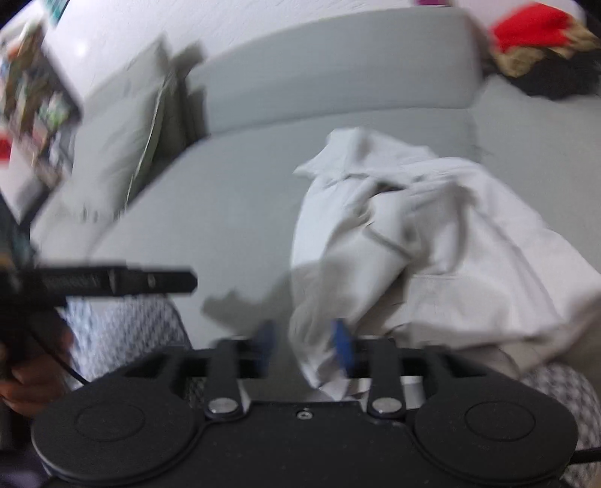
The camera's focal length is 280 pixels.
Relative to the camera, the spot at [352, 406] sits at a depth of 2 in.
Looking at the spot at [447, 56] and the spot at [423, 353], the camera sits closer to the spot at [423, 353].
The distance between the camera and the spot at [355, 35] comes out to 18 in.
From the lens, the spot at [434, 220] is about 9 in away.
